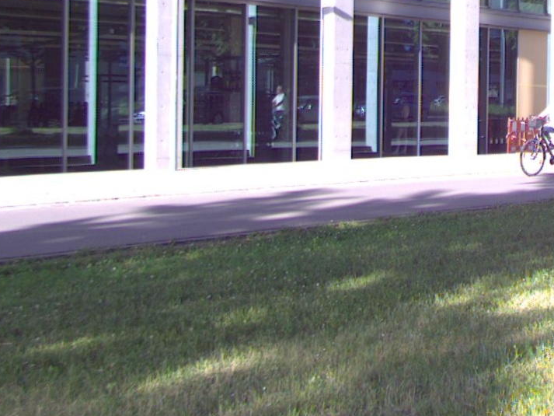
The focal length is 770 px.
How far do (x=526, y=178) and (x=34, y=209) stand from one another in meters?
8.07

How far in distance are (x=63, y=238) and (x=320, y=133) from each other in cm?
878

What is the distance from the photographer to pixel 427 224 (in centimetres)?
882

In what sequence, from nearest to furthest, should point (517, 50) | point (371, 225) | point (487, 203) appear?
point (371, 225) → point (487, 203) → point (517, 50)

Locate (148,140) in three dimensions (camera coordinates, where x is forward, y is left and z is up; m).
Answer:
(14.87, 2.26, 1.22)

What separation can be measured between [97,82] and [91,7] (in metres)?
1.60

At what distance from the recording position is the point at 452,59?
59.9 ft

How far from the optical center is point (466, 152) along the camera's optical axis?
59.1ft

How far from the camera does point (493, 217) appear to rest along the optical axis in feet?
31.7

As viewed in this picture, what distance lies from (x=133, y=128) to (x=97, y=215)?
682 cm

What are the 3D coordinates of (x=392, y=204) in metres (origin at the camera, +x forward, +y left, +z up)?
(10.58, -1.59, 0.04)

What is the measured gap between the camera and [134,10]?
1617 centimetres

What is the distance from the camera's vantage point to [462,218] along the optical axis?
9.59 meters

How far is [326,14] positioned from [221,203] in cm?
701

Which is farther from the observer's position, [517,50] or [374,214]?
[517,50]

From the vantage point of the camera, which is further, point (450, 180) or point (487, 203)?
point (450, 180)

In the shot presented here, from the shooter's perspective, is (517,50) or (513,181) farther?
(517,50)

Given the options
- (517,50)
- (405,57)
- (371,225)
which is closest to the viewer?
(371,225)

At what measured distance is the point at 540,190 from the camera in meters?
11.9

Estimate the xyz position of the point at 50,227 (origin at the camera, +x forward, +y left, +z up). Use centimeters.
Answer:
(915, 237, -16)

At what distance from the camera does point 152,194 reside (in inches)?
453

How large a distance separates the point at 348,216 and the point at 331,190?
86.6 inches

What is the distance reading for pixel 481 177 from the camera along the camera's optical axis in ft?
44.3
